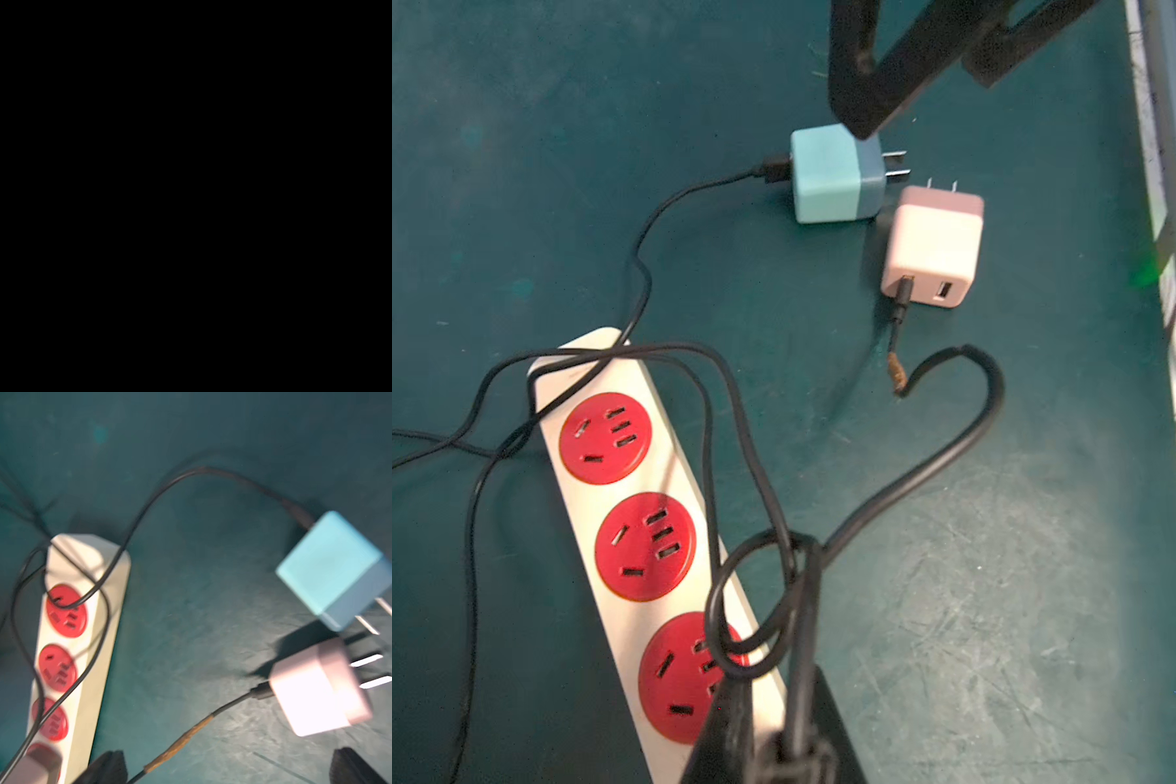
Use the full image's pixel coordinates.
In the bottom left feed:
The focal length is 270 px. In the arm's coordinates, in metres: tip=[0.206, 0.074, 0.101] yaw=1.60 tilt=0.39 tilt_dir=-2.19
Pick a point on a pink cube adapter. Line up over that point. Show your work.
Pink cube adapter: pixel (318, 693)
Going straight down, the gripper lands at: (267, 679)
Error right in the picture: about 0.029 m
Error up in the picture: about -0.001 m
Picture right, in the arm's axes = (cos(yaw), sin(yaw)) = (cos(1.60), sin(1.60)) = (-0.029, 1.000)
Picture up, in the arm's axes = (-sin(yaw), cos(yaw)) = (-1.000, -0.029)
Move = error right * picture right + error up * picture up = 0.029 * (-0.029, 1.000) + (-0.001) * (-1.000, -0.029) = (0.000, 0.029) m
Goal = tip + move = (0.206, 0.074) + (0.000, 0.029) = (0.206, 0.103) m
Length of the move = sqrt(0.000^2 + 0.029^2) = 0.029 m
Lined up already (within 0.02 m)? 0.029 >= 0.02, so no
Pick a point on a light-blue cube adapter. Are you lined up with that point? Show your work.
Light-blue cube adapter: pixel (334, 570)
Going straight down, the gripper lands at: (267, 679)
Error right in the picture: about 0.031 m
Error up in the picture: about 0.063 m
Picture right, in the arm's axes = (cos(yaw), sin(yaw)) = (cos(1.60), sin(1.60)) = (-0.029, 1.000)
Picture up, in the arm's axes = (-sin(yaw), cos(yaw)) = (-1.000, -0.029)
Move = error right * picture right + error up * picture up = 0.031 * (-0.029, 1.000) + 0.063 * (-1.000, -0.029) = (-0.064, 0.029) m
Goal = tip + move = (0.206, 0.074) + (-0.064, 0.029) = (0.142, 0.103) m
Length of the move = sqrt((-0.064)^2 + 0.029^2) = 0.070 m
Lined up (within 0.02 m)? 0.070 >= 0.02, so no
